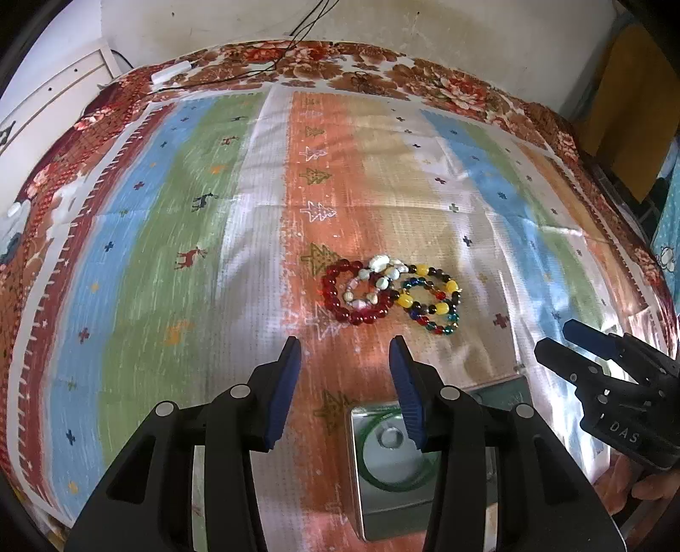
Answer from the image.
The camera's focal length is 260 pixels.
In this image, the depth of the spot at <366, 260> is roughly 273 millimetres.
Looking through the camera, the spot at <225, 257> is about 242 millimetres away.
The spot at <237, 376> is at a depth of 186 millimetres.
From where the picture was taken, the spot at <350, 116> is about 441 millimetres away.
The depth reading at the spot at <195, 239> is 246 millimetres.
